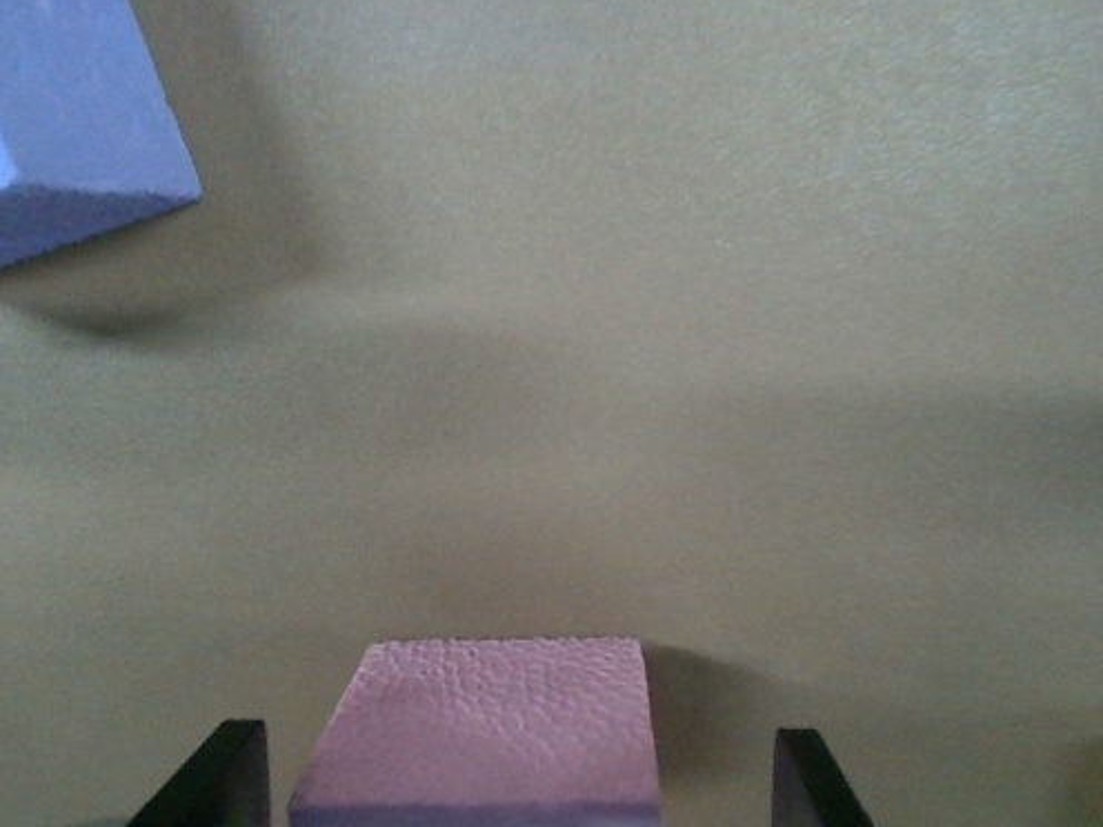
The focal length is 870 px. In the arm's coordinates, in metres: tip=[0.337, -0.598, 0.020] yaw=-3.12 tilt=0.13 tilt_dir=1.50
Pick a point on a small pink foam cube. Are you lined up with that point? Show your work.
Small pink foam cube: pixel (481, 792)
Spot straight below the gripper: (522, 771)
Offset right in the image ≈ -0.003 m
Offset up in the image ≈ 0.016 m, ignoring height (the point only appears below the landing spot because of the viewpoint)
Image right, in the arm's axes = (cos(yaw), sin(yaw)) = (cos(-3.12), sin(-3.12)) = (-1.000, -0.022)
Image up, in the arm's axes = (-sin(yaw), cos(yaw)) = (0.022, -1.000)
Move = offset right × image right + offset up × image up = -0.003 × (-1.000, -0.022) + 0.016 × (0.022, -1.000) = (0.003, -0.016) m
Target = tip + move = (0.337, -0.598) + (0.003, -0.016) = (0.340, -0.614) m
Length of the move = √(0.003² + (-0.016)²) = 0.016 m
Lined up (within 0.02 m)? 0.016 < 0.02, so yes
